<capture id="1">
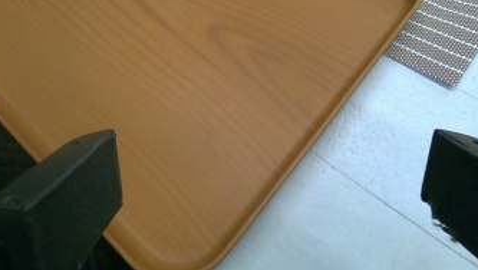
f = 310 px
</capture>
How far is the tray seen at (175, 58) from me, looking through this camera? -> 0.219 metres
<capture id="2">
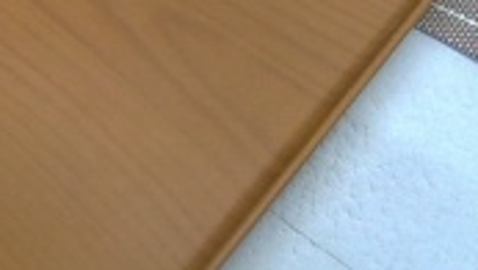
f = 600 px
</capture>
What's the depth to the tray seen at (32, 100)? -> 0.196 metres
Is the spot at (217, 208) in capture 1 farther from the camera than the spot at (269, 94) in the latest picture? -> No
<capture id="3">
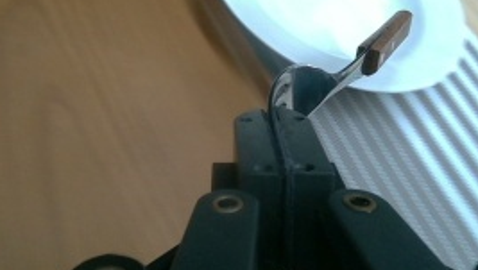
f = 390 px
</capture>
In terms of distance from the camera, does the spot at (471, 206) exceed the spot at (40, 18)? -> Yes
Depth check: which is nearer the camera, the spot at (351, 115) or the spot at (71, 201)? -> The spot at (71, 201)
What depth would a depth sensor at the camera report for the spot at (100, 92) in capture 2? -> 0.200 metres
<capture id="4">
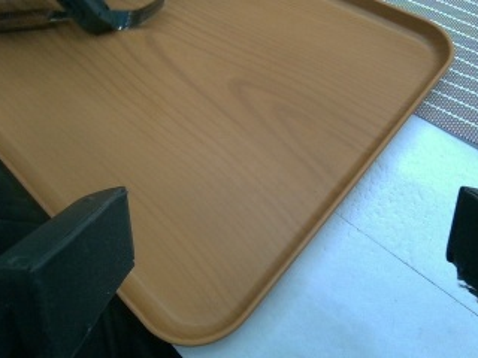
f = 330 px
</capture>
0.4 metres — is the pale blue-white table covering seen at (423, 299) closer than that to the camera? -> Yes
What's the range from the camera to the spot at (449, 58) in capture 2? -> 0.222 metres
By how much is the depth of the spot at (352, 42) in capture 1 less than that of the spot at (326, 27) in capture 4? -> 0.035 metres
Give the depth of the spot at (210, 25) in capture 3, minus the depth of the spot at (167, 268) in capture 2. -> 0.091 metres
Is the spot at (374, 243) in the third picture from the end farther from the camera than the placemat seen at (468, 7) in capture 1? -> No
